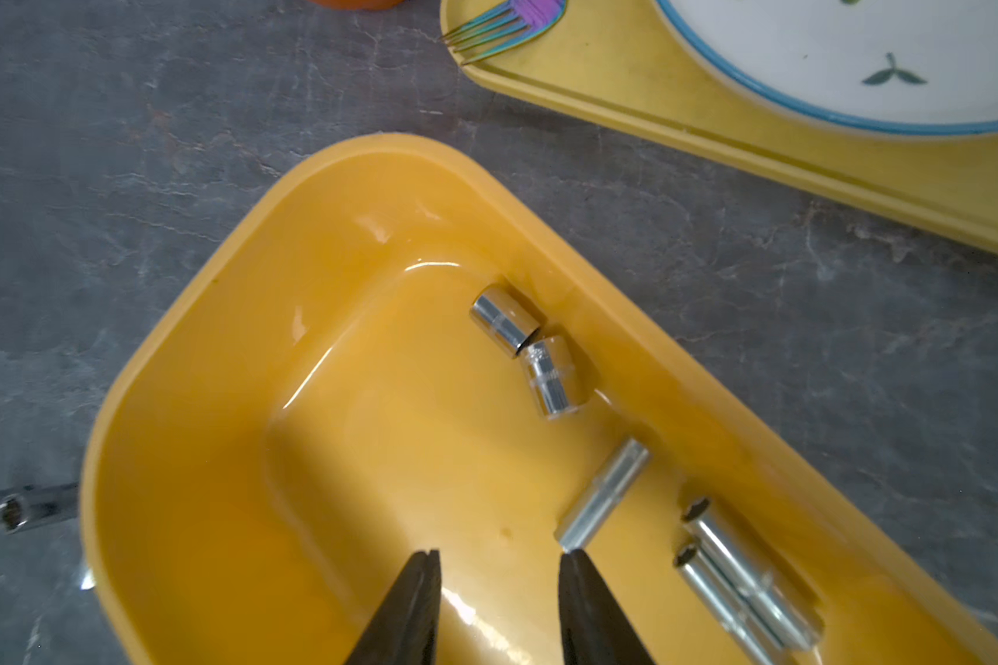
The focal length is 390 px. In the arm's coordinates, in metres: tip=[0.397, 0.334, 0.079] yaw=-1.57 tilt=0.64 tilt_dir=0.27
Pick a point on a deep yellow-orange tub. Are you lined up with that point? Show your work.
Deep yellow-orange tub: pixel (221, 453)
Going straight down, the gripper lands at: (529, 509)
Offset right in the image ≈ -0.123 m
Offset up in the image ≈ 0.018 m
Image right, in the arm's axes = (cos(yaw), sin(yaw)) = (cos(-1.57), sin(-1.57)) = (0.001, -1.000)
Image up, in the arm's axes = (-sin(yaw), cos(yaw)) = (1.000, 0.001)
Move = offset right · image right + offset up · image up = -0.123 · (0.001, -1.000) + 0.018 · (1.000, 0.001) = (0.018, 0.123) m
New position = tip + move = (0.397, 0.334) + (0.018, 0.123) = (0.415, 0.457) m
Length of the move = √(0.018² + 0.123²) = 0.124 m
Lined up (within 0.02 m)? 0.124 ≥ 0.02, so no
